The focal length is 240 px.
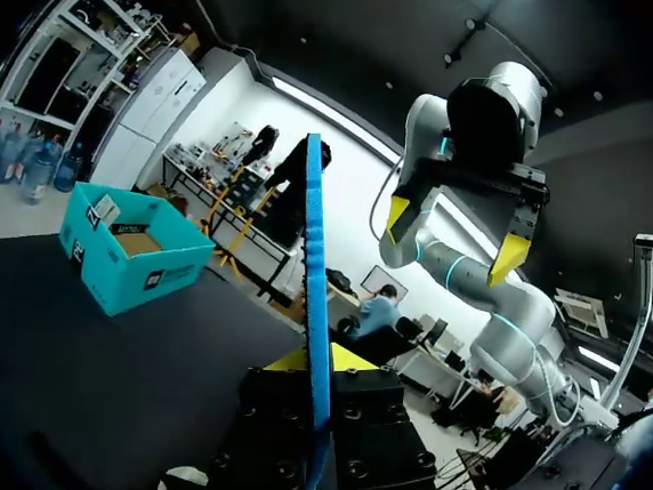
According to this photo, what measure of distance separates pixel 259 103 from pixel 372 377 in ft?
13.20

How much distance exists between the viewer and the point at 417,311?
10.805 ft

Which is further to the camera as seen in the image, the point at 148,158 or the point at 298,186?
the point at 148,158

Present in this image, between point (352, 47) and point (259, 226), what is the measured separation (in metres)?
2.60

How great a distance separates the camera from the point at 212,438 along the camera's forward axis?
281mm

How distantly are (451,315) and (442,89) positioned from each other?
319.7 cm

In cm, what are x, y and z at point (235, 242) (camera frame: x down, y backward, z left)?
(-2.7, -230.4, 91.0)

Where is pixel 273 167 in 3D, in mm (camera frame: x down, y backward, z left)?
(-1101, -3233, 746)

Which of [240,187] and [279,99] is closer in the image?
[240,187]

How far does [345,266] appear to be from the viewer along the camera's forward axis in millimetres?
3252

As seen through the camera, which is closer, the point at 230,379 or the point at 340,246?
the point at 230,379

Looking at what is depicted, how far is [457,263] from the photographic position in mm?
492

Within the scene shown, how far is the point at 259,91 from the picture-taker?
126.36 inches

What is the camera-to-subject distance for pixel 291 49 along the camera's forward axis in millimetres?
2681

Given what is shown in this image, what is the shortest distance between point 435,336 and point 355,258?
155.9 centimetres

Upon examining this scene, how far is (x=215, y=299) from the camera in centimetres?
73.2

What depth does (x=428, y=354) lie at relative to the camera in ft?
8.99

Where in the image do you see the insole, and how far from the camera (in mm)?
(315, 316), 63 mm
